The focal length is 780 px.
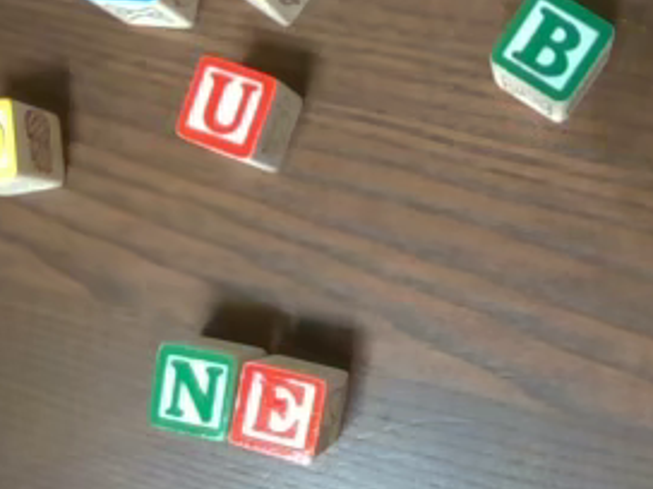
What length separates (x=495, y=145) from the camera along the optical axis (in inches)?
10.97

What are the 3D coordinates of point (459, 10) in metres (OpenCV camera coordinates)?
(0.050, -0.086, 0.285)

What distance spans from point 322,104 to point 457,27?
0.189 feet

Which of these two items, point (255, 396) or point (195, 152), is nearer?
point (255, 396)

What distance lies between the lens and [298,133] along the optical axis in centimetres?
30.1

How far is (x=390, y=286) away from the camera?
28.7 centimetres

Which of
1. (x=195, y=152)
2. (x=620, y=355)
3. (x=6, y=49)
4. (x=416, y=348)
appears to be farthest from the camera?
(x=6, y=49)

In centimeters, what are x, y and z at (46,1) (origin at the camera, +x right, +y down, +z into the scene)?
(-11.3, -10.0, 33.5)

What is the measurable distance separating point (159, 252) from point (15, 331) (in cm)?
7.1

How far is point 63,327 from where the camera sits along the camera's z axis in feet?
1.06

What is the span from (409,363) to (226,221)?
3.51 inches

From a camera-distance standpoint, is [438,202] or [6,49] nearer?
[438,202]

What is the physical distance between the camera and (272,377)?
267 millimetres

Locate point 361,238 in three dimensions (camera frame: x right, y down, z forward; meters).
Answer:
(0.014, -0.002, 0.291)

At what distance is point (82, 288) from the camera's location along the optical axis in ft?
1.06

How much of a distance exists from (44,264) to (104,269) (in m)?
0.03

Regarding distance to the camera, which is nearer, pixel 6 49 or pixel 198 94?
pixel 198 94

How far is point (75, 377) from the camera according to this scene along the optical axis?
32.2cm

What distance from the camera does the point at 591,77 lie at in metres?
0.26

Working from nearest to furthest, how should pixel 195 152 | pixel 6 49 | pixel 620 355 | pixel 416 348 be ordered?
pixel 620 355, pixel 416 348, pixel 195 152, pixel 6 49

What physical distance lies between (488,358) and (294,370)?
69 mm

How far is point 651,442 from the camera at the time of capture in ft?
0.84
